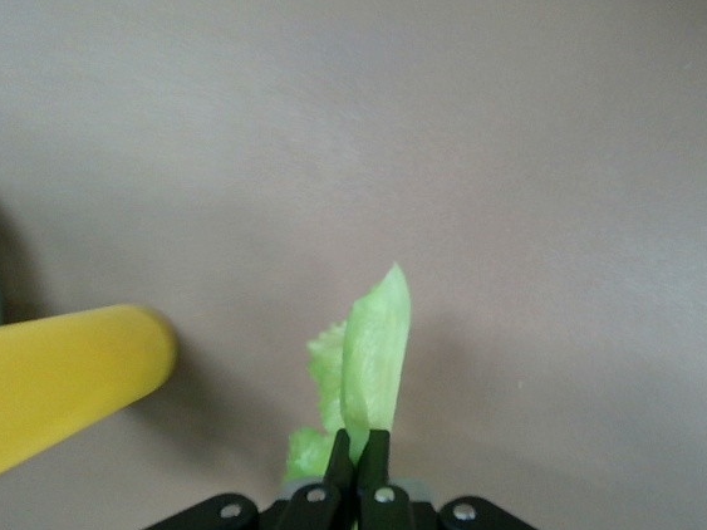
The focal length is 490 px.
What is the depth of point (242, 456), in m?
0.243
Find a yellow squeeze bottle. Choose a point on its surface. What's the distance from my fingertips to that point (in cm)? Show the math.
Where the fingertips would meet: pixel (365, 460), depth ≈ 16.4 cm
Yellow squeeze bottle: pixel (65, 369), depth ≈ 16.3 cm
Ahead = object depth - fingertip depth = 16.3 - 16.4 = -0.1 cm
Right of the fingertips ≈ -10.1 cm
Down from the fingertips ≈ -3.1 cm
Distance = sqrt(ahead^2 + right^2 + down^2) = sqrt((-0.1)^2 + (-10.1)^2 + (-3.1)^2) = 10.6 cm
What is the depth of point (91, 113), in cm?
23.7
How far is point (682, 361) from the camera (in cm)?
22.8
